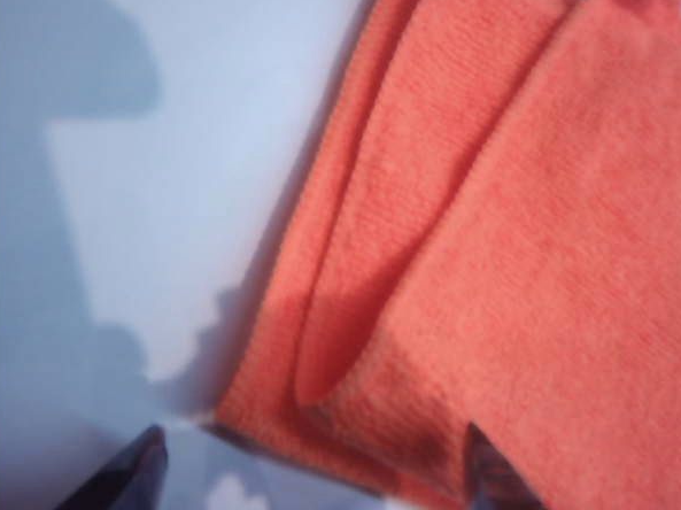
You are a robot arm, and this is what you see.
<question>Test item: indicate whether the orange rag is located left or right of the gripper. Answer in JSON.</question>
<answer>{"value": "right"}</answer>
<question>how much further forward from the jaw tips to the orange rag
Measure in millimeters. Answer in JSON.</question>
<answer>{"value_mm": 48}</answer>
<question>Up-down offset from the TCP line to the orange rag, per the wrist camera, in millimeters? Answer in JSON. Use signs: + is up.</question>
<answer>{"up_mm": 9}</answer>
